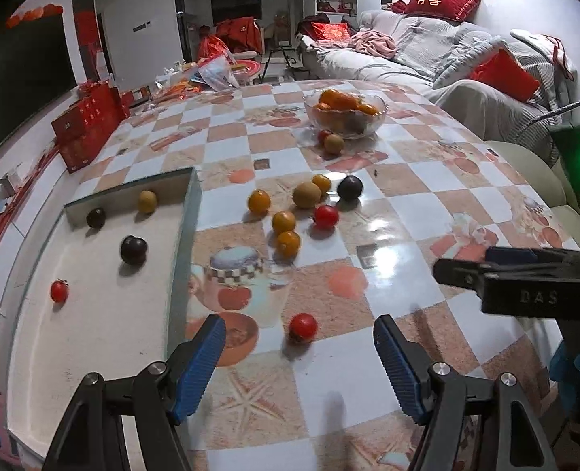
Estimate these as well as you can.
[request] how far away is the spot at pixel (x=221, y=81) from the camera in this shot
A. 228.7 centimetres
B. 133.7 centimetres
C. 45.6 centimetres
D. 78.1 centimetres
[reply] D
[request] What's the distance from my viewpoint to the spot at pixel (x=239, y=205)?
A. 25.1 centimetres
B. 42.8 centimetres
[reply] A
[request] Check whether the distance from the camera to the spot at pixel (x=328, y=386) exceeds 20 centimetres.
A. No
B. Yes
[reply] A
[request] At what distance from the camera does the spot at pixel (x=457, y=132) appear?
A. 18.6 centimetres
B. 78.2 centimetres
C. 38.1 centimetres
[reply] C
